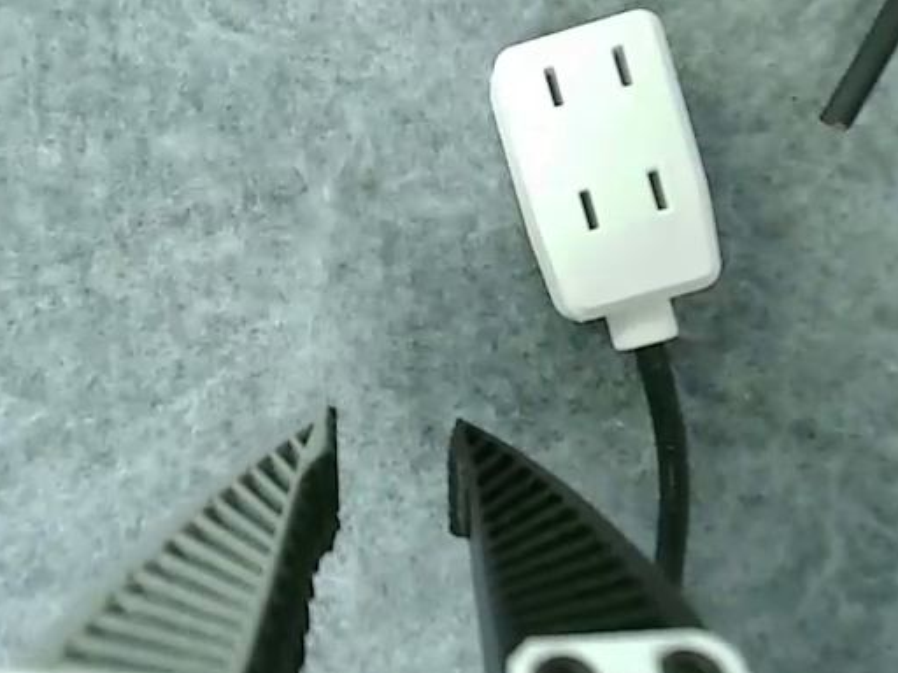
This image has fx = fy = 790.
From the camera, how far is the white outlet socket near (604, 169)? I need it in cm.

Roughly 12.3 cm

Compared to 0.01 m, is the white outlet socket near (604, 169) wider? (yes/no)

Yes

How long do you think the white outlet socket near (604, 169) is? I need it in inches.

Roughly 1.7 in

